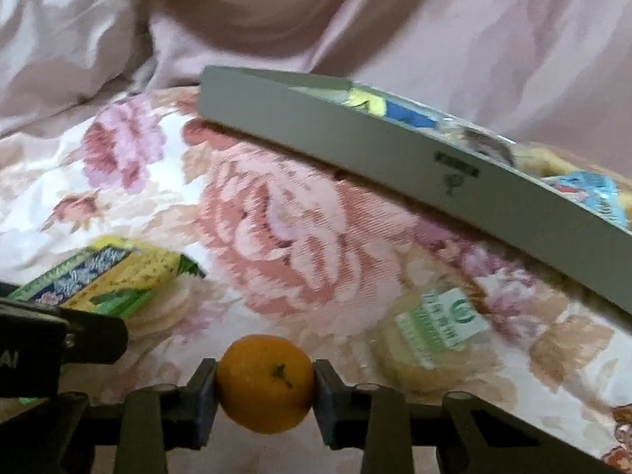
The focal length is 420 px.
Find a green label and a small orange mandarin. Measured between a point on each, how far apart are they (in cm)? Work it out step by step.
Green label: pixel (435, 334), depth ≈ 18.4 cm
Small orange mandarin: pixel (264, 382), depth ≈ 11.8 cm
Gap across the image ≈ 8.0 cm
Depth gap = 18.4 − 11.8 = 6.6 cm
Total distance = √(gap across the image² + depth gap²) = √(8.0² + 6.6²) = 10.4 cm
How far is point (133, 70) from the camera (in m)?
0.427
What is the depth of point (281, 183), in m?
0.258
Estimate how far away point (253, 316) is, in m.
0.220
